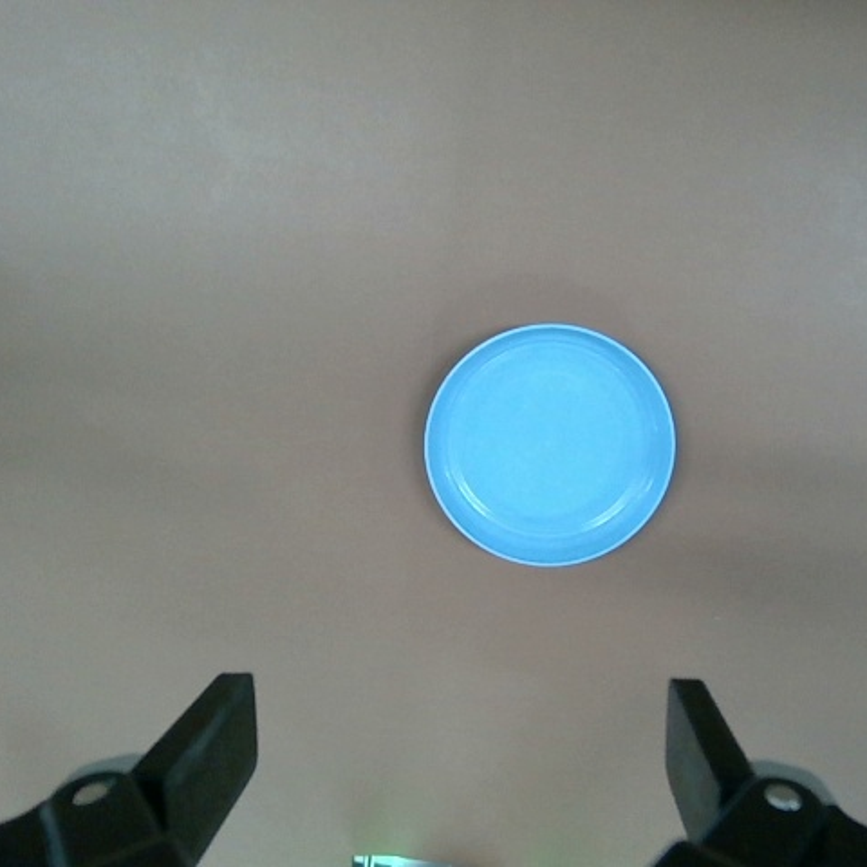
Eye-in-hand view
Does the blue plate fit in 6.1 in of space side to side? Answer yes or no. no
